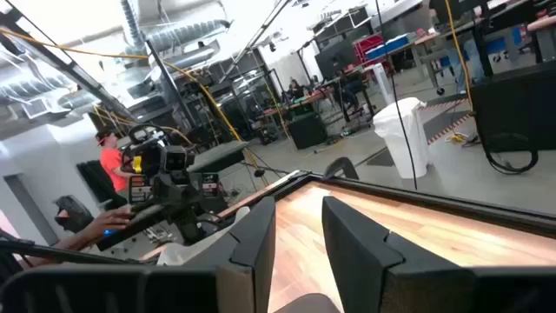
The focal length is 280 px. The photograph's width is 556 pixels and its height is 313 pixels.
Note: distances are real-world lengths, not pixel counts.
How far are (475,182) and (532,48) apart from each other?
1.242 meters

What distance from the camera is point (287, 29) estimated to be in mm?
5433

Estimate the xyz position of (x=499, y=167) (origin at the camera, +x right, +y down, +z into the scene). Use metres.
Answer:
(1.647, 0.070, 2.054)

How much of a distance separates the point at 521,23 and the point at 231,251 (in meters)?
3.265

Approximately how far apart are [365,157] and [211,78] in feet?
11.599

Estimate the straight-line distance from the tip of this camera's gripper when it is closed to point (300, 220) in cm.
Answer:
55.0

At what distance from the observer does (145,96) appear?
16.905 ft

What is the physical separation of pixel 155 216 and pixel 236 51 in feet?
15.933

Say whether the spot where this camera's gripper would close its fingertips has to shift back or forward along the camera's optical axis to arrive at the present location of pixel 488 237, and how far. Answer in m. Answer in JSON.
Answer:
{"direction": "forward", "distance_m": 0.253}

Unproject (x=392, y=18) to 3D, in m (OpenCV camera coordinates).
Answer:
(2.236, -2.665, 5.358)

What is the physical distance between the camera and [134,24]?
147.54 inches

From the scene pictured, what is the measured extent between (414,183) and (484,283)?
2378 millimetres

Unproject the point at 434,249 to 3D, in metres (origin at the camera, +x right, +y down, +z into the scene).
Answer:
(0.217, 0.126, 0.381)

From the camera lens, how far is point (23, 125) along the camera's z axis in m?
4.994

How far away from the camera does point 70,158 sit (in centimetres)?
523.8

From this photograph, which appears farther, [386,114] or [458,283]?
[386,114]

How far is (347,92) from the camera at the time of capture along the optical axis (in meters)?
5.001

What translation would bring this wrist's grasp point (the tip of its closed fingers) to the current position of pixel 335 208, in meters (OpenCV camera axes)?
(0.009, -0.002, -0.016)

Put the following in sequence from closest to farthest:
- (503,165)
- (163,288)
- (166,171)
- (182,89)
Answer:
1. (163,288)
2. (166,171)
3. (182,89)
4. (503,165)

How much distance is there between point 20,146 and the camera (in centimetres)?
495.6

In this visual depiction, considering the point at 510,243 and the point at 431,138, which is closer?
the point at 510,243

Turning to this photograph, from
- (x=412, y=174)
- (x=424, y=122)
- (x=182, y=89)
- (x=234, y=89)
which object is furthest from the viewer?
(x=234, y=89)

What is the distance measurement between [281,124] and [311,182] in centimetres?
503.6

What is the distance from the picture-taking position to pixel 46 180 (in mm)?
5112

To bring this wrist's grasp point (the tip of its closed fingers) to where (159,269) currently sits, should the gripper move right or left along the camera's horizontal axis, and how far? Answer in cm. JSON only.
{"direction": "left", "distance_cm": 2.5}

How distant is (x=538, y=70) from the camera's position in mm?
1797

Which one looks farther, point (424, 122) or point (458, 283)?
point (424, 122)
